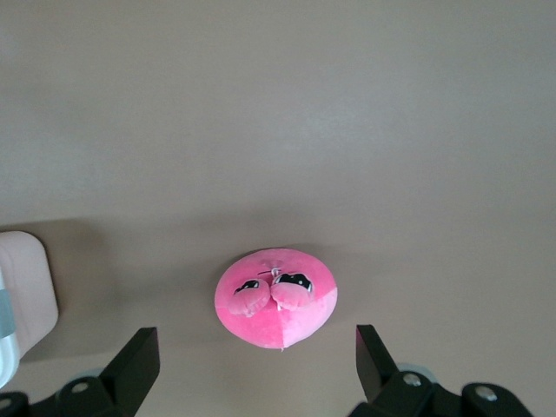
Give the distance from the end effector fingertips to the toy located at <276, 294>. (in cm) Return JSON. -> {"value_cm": 26.9}
